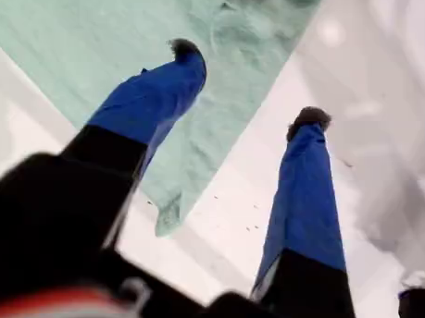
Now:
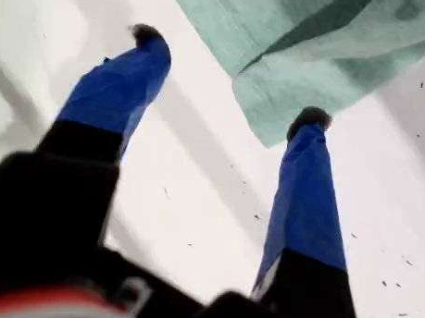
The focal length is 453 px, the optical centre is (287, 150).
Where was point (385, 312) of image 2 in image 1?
[241, 235]
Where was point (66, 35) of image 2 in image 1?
out of view
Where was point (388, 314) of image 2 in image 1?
[244, 236]
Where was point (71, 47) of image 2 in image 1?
out of view
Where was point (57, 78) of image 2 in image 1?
out of view
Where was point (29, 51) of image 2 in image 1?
out of view
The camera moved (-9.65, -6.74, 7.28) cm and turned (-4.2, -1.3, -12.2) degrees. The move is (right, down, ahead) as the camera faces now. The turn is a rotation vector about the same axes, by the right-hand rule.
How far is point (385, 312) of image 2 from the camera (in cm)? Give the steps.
Same point in image 1: (241, 235)
Lens distortion: small
Without the rotation = (241, 235) rotated by (4.2, 1.3, 12.2) degrees = (239, 191)
Shift in x = 239 − 385 = -146 px
Pixels from centre = 239 − 287 = -48 px
Depth = (focal length × move right − pixels from centre × move ahead) / shift = (453 × (-9.65) − (-48) × 7.28) / (-146) = (-4371.45 − (-349.44)) / (-146) = -4022.01 / (-146) = 27.5 cm
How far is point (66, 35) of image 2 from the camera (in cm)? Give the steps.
Same point in image 1: out of view, so can't triangulate
Depth by eye ≈ 32.9 cm
